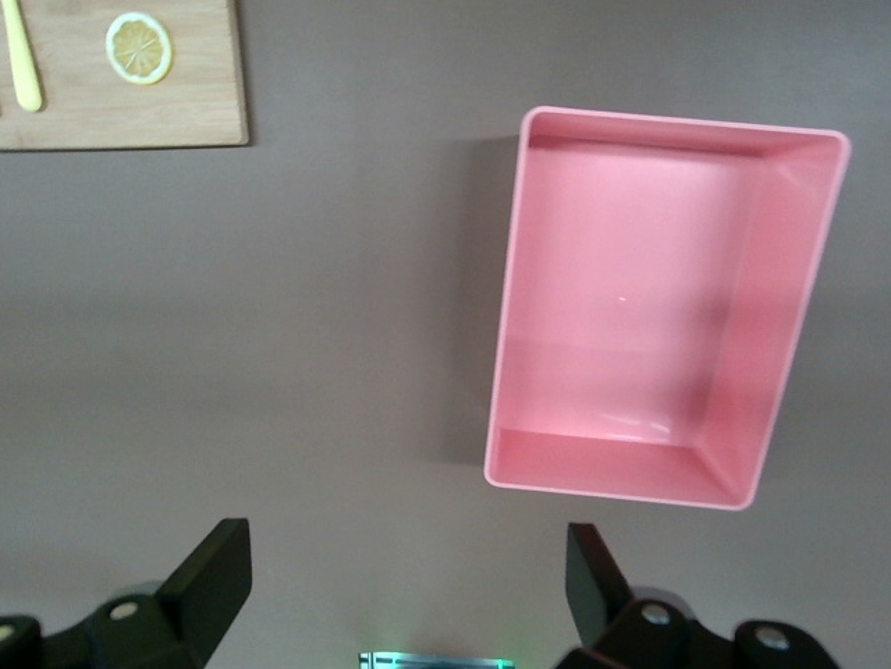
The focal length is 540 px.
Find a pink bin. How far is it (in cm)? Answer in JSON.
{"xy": [670, 236], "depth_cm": 51.4}
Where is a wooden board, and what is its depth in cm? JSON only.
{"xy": [192, 108], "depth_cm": 49.7}
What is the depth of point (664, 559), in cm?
61.0
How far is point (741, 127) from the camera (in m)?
0.399
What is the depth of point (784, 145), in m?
0.435
